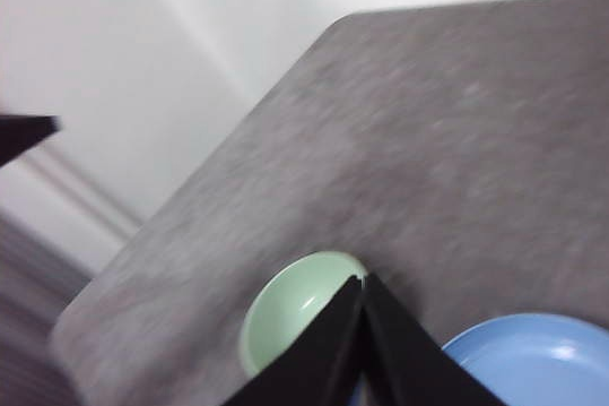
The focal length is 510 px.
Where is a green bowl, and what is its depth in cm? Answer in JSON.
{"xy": [298, 293], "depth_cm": 54.2}
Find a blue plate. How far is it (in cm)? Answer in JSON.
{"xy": [570, 376], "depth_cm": 38.3}
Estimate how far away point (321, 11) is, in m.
1.092
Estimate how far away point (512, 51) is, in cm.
70.5
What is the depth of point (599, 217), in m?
0.465
